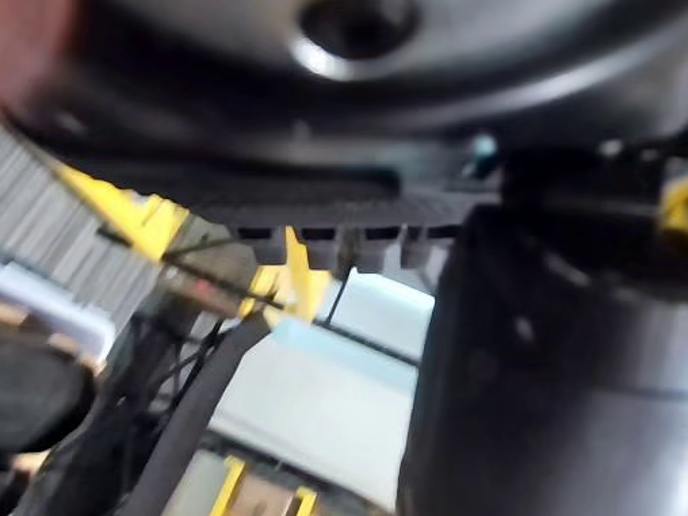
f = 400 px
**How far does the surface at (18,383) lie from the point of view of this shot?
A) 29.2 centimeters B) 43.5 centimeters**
B

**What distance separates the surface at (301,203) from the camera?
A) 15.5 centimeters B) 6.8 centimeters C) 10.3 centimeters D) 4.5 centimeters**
B

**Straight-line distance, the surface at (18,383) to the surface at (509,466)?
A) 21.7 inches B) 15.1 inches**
A

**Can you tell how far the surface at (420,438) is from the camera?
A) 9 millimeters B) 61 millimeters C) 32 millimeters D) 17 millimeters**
B

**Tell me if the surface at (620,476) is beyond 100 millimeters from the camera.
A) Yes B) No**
B

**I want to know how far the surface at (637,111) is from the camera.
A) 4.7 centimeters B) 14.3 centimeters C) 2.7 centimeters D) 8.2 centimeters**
A

